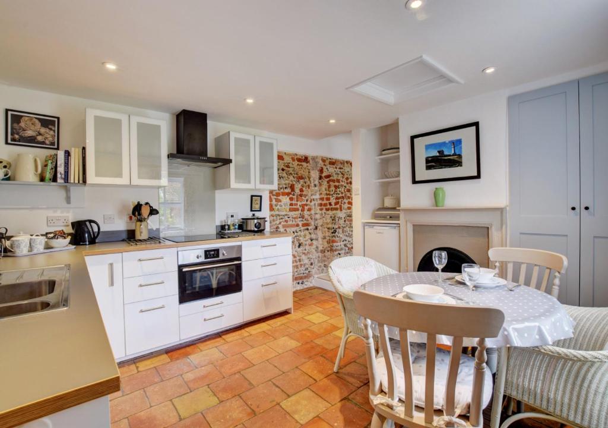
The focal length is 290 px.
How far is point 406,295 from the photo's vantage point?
4.87 ft

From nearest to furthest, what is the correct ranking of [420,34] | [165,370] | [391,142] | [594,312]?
[594,312]
[420,34]
[165,370]
[391,142]

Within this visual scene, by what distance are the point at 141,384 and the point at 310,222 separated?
2967mm

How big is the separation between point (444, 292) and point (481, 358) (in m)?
0.63

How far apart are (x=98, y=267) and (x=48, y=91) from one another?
1634mm

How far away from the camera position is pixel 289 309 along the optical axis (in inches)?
130

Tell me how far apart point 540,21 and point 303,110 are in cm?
198

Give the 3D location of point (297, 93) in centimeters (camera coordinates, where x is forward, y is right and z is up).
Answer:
(265, -6, 111)

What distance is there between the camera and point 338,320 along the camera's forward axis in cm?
303

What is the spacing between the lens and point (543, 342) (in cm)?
115

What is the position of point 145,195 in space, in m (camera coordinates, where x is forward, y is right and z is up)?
(2.93, -1.61, 0.19)

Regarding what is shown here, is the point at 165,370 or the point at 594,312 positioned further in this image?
the point at 165,370

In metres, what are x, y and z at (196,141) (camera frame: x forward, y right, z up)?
(3.05, -1.14, 0.77)

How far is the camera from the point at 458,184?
306 centimetres

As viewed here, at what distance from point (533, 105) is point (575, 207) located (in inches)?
38.2

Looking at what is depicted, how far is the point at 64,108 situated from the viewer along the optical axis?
8.43ft

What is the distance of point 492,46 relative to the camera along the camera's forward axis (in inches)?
76.2

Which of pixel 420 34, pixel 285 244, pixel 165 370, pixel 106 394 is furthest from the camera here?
pixel 285 244

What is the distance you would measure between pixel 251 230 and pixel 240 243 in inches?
22.1

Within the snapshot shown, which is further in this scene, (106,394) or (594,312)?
(594,312)

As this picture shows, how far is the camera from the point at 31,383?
0.56m

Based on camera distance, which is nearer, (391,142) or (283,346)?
(283,346)

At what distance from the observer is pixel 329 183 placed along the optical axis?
474 cm
